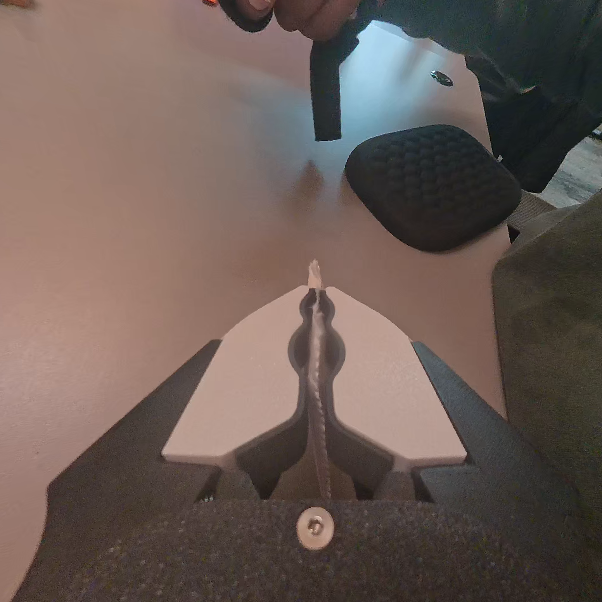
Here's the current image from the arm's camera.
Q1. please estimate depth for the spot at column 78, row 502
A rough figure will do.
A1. ~0.06 m.

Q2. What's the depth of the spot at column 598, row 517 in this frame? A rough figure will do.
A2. ~0.15 m.

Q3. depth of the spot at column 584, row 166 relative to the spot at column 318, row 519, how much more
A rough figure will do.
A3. ~2.15 m.

